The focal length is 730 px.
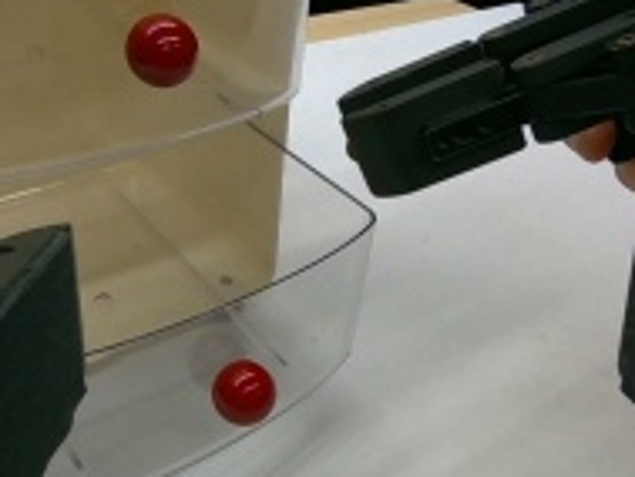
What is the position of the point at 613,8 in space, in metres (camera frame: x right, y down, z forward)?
(0.078, -0.061, 0.191)

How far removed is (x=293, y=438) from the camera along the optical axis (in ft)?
0.843

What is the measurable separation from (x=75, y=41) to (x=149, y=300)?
137 mm

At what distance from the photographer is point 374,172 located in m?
0.187

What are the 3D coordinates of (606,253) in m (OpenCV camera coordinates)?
(0.144, 0.007, 0.369)

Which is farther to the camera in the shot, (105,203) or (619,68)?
(105,203)

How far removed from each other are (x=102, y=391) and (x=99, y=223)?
0.483ft

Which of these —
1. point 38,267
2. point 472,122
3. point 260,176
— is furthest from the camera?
point 260,176

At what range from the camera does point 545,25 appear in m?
0.193

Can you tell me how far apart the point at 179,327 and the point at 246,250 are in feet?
0.360

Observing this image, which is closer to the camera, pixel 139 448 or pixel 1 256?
pixel 1 256

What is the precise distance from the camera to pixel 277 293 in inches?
7.80

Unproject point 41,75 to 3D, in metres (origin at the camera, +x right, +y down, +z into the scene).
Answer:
(-0.064, -0.038, 0.166)

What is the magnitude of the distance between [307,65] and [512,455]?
345mm

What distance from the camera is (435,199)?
394mm

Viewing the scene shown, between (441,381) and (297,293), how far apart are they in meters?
0.105

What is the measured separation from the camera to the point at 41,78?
0.167m

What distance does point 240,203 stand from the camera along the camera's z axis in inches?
11.21

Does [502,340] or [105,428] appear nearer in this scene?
[105,428]

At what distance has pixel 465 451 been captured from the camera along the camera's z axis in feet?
0.854

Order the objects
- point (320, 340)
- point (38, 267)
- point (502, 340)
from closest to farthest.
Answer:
1. point (38, 267)
2. point (320, 340)
3. point (502, 340)

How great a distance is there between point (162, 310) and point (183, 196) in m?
0.062

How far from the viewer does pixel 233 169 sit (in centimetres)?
28.2
